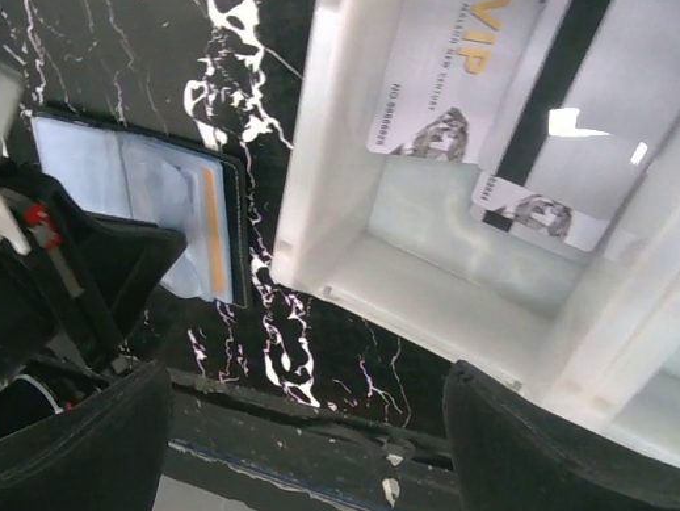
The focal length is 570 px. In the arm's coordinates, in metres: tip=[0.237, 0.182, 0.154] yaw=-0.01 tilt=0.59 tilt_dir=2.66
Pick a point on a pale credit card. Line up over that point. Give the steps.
Pale credit card: pixel (469, 13)
Where the gripper would land: (468, 182)
Error right in the picture: about -0.005 m
Error up in the picture: about 0.070 m
Picture right, in the arm's axes = (cos(yaw), sin(yaw)) = (cos(-0.01), sin(-0.01)) = (1.000, -0.010)
Picture up, in the arm's axes = (-sin(yaw), cos(yaw)) = (0.010, 1.000)
Move = error right * picture right + error up * picture up = -0.005 * (1.000, -0.010) + 0.070 * (0.010, 1.000) = (-0.004, 0.070) m
Goal = tip + move = (0.237, 0.182) + (-0.004, 0.070) = (0.233, 0.252) m
Distance to move = sqrt((-0.004)^2 + 0.070^2) = 0.070 m
Already lined up (within 0.02 m)? 0.070 >= 0.02, so no
